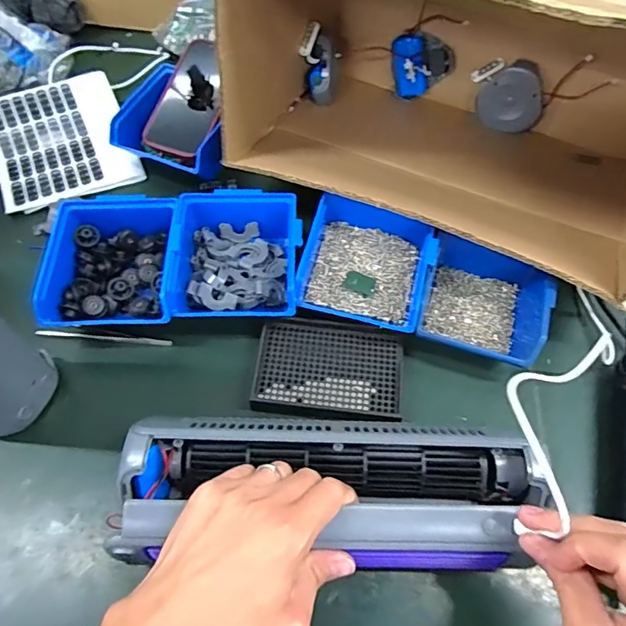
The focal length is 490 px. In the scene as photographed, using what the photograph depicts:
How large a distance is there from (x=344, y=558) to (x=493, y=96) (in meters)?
0.560

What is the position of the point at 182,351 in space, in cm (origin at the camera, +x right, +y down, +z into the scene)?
(-13.0, 3.8, 49.2)

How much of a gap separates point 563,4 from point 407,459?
1.070 feet

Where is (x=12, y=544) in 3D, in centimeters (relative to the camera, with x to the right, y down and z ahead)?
(-24.2, 18.6, 39.7)

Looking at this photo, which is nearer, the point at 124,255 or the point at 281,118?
the point at 124,255

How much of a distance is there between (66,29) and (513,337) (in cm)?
73.8

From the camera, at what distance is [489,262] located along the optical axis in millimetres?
521

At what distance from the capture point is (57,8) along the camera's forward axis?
0.701 meters

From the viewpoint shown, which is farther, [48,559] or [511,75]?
[511,75]

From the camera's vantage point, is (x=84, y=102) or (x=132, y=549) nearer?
(x=132, y=549)

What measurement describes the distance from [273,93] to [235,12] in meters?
0.139

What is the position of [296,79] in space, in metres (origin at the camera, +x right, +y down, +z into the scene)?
(-0.021, -0.293, 0.616)

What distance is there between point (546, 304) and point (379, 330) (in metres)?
0.151

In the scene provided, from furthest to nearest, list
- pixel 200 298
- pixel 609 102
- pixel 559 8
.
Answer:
pixel 609 102
pixel 200 298
pixel 559 8

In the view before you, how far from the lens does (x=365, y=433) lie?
37.1cm

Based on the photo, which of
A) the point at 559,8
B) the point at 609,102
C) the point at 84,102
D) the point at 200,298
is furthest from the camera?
the point at 84,102

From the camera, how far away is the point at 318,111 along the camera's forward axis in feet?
2.075

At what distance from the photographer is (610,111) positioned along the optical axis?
0.580 metres

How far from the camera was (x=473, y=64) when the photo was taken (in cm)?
62.2

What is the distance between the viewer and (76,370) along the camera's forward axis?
18.43 inches

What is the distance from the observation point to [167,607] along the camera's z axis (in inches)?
10.81

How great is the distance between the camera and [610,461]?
434mm
